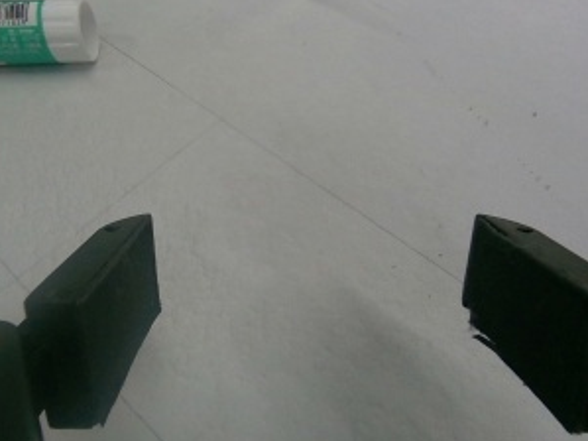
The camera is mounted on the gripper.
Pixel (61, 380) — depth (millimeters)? roughly 65 mm
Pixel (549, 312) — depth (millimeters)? roughly 76 mm
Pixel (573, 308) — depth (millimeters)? roughly 71 mm
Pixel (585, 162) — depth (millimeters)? roughly 174 mm
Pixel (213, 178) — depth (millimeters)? roughly 156 mm
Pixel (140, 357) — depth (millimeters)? roughly 122 mm
